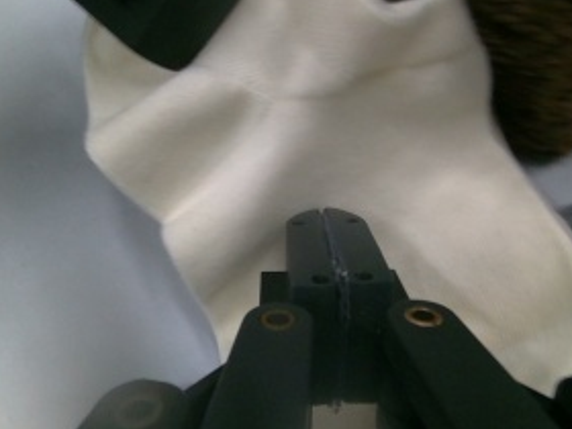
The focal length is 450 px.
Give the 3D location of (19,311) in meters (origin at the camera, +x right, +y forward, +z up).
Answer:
(-0.081, 0.134, -0.030)

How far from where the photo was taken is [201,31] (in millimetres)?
83

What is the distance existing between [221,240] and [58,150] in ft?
0.342

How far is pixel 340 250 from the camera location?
0.079 metres

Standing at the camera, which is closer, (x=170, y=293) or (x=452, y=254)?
(x=452, y=254)

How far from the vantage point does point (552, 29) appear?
0.314ft

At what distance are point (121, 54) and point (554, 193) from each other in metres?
0.118

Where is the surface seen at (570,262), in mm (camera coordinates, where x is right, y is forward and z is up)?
(56, 86, -9)

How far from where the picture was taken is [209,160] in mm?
94

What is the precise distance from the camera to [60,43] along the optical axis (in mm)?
201

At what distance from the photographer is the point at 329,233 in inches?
3.38

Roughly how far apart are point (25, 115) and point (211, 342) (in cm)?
13.2

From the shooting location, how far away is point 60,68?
19.2 centimetres

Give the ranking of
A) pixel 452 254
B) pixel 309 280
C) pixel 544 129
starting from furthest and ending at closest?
1. pixel 544 129
2. pixel 452 254
3. pixel 309 280

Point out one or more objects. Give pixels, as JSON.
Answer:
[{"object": "sock", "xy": [342, 109]}]

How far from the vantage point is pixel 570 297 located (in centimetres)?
8.6

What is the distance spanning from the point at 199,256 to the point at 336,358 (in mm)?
40

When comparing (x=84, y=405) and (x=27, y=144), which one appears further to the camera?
(x=27, y=144)
